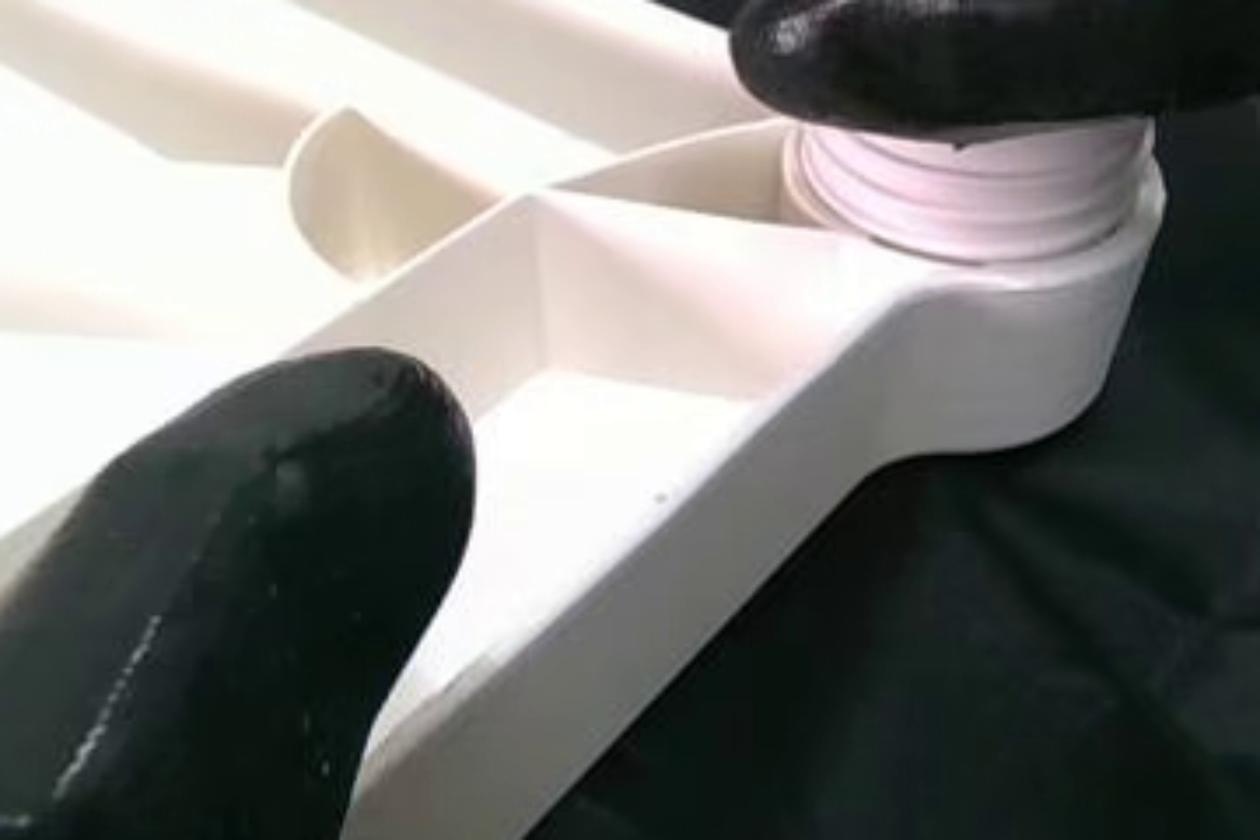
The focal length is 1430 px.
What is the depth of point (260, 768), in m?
0.068
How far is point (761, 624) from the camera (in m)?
0.172
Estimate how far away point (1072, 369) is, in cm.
18.6
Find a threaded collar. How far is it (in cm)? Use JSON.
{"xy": [967, 183], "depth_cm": 16.9}
